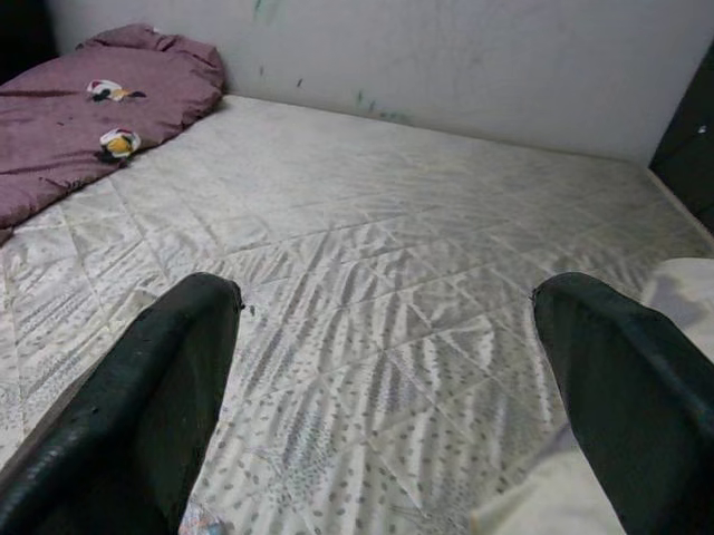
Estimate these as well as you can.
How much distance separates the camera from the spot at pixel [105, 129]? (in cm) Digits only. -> 95.6
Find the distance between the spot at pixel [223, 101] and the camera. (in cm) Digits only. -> 128.2
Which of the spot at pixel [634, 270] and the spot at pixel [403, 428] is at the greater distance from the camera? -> spot at pixel [634, 270]
